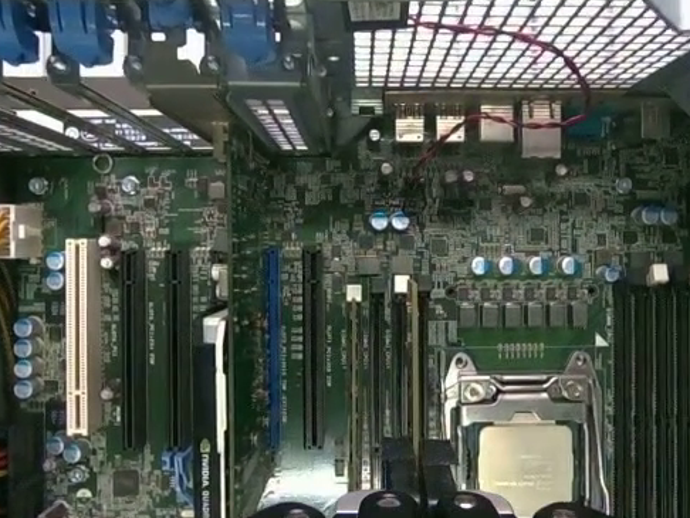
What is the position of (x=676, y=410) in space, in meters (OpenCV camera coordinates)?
(0.156, 0.071, 0.254)

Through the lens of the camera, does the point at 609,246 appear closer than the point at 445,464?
No

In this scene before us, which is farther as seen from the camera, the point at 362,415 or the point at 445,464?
the point at 362,415

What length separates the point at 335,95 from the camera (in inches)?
9.12

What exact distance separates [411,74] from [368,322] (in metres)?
0.111

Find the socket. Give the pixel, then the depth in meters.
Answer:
(530, 452), 0.251 meters

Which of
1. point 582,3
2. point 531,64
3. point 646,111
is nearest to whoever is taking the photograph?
point 582,3

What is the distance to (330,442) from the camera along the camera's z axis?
26.1 cm

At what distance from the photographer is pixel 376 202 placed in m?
0.260

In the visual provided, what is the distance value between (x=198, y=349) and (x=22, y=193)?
0.136 meters

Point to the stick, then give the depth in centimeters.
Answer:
(415,359), 25.6 centimeters

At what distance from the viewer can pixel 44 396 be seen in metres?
0.262

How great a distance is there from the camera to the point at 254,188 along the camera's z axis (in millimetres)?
220

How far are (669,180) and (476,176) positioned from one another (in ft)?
0.304

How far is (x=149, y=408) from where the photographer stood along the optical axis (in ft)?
0.864

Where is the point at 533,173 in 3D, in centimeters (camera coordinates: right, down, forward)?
(8.8, -4.0, 25.7)

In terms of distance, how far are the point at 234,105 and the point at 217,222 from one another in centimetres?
10.1

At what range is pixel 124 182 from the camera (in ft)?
0.858

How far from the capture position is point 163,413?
0.862 ft
